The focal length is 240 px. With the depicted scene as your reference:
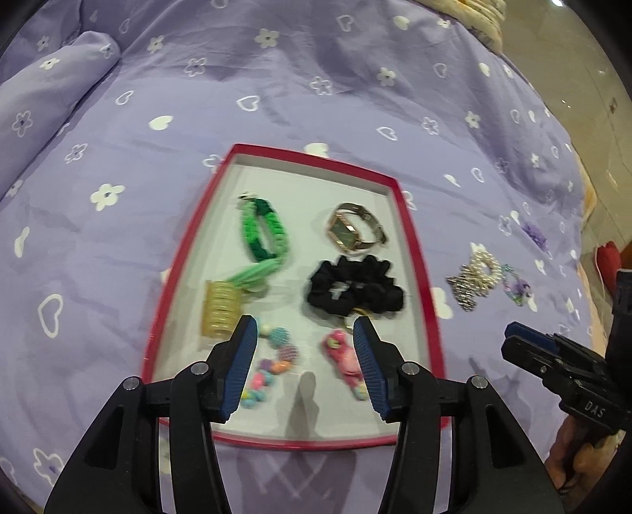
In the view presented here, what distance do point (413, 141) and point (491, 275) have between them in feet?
0.902

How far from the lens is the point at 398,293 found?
0.199 metres

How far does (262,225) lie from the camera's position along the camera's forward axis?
0.234 metres

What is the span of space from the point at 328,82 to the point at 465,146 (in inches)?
13.60

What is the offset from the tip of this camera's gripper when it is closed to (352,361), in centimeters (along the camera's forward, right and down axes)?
(3.6, 3.5, 3.9)

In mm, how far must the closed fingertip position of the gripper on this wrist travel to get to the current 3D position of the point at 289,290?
74

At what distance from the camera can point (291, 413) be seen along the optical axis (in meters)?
0.147

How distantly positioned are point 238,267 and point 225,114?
10.39 inches

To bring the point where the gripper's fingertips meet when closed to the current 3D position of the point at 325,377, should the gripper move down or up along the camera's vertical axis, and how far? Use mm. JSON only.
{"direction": "down", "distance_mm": 52}

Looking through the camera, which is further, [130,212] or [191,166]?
[191,166]

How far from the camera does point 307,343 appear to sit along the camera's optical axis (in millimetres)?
180

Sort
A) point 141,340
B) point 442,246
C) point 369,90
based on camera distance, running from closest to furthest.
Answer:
point 141,340 → point 442,246 → point 369,90

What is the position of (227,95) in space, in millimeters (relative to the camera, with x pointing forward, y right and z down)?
(325, -129, -274)

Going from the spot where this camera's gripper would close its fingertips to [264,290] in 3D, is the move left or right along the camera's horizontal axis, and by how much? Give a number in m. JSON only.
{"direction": "left", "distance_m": 0.033}

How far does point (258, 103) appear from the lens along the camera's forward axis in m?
0.332

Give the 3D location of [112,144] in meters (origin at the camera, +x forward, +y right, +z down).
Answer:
(0.237, -0.275, -0.165)

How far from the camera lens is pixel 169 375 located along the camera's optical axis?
0.455 feet

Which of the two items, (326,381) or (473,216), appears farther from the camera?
(473,216)

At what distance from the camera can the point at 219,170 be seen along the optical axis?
0.232m

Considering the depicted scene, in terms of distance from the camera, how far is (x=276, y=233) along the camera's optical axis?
21.9 cm

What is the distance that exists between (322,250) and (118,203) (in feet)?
0.738

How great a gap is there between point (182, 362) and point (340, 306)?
0.416 ft

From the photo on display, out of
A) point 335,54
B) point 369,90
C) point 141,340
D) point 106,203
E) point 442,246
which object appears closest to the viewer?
point 141,340

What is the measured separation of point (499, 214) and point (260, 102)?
1.568 feet

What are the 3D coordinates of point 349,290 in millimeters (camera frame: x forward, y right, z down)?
(195, 36, 25)

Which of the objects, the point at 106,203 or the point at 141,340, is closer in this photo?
the point at 141,340

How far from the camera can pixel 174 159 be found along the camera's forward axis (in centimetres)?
25.0
